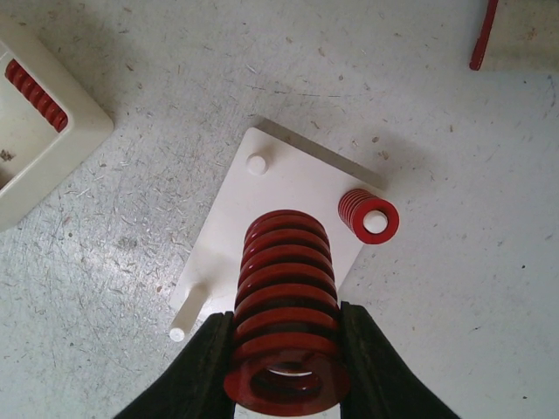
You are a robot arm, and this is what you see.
Does the desk located at (437, 105) appear deeper in the image than the large spring located at (285, 283)? (Y/N)
Y
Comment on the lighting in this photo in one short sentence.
The lighting is soft and fairly even, with the gripper fingers appearing very dark.
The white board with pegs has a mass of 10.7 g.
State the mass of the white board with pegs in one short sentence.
The white board with pegs has a mass of 10.7 g.
Now determine: the spot at (37, 382) or the smaller spring located at (368, 217), which is farther from the camera?
The spot at (37, 382) sits farther back.
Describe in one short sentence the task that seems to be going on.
The gripper seems to be placing red coil-shaped parts onto the pegs of a white board.
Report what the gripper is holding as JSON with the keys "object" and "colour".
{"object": "coil-shaped part resembling a spring", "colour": "red"}
